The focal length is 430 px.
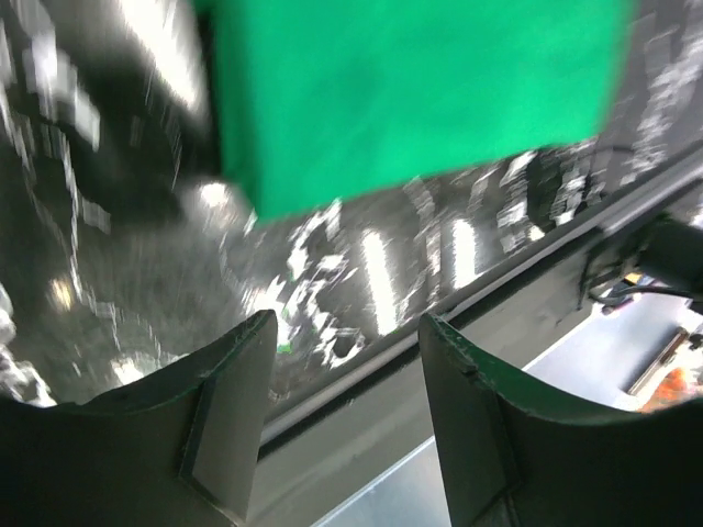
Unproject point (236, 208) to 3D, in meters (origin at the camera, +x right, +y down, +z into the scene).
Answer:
(-0.049, -0.025, 0.180)

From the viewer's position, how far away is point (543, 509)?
0.062 meters

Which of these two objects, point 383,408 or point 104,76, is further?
point 383,408

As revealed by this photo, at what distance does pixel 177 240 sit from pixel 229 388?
0.096 meters

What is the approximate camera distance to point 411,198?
0.766 feet

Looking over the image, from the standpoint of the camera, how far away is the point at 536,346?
1.403 ft

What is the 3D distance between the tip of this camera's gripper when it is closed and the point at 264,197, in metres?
0.054

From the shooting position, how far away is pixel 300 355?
24.6cm

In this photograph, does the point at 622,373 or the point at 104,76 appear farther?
the point at 622,373

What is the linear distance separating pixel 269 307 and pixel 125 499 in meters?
0.159

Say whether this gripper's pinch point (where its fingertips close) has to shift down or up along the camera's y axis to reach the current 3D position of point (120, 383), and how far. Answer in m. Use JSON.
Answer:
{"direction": "down", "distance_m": 0.033}

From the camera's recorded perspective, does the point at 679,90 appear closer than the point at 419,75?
No

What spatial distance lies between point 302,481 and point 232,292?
183mm

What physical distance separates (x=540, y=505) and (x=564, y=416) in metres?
0.013

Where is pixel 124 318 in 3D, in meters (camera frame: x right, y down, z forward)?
(-0.095, 0.021, 0.176)

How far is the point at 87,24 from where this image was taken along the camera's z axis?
0.408 ft

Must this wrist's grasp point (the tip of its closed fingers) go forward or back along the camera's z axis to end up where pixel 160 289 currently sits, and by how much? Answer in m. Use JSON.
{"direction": "forward", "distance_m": 0.029}

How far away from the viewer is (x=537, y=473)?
5.9 centimetres

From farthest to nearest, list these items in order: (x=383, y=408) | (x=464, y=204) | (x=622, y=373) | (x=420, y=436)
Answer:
(x=622, y=373), (x=420, y=436), (x=383, y=408), (x=464, y=204)

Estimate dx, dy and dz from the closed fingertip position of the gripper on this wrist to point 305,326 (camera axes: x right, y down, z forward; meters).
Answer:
(-0.024, 0.013, 0.088)

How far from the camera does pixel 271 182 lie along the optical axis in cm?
15.2

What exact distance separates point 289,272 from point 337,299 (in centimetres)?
3.9

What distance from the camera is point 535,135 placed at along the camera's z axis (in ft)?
0.705

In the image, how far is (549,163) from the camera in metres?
0.291

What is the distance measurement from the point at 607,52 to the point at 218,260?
0.219 metres

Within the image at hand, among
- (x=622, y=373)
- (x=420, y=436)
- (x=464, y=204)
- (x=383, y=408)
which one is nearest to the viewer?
(x=464, y=204)

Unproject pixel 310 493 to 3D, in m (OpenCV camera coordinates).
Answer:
(-0.033, 0.172, 0.324)
